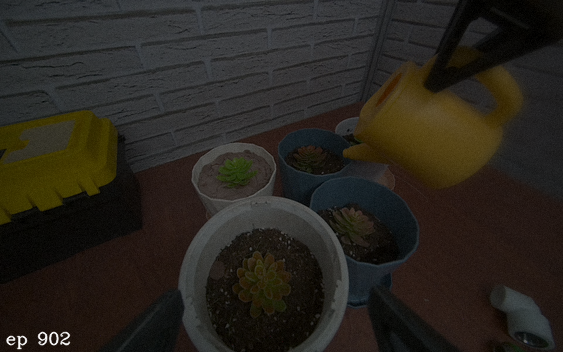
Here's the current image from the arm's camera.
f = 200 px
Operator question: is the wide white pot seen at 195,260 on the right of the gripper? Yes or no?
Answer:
No
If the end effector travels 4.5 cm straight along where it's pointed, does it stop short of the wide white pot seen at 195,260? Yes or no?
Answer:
Yes
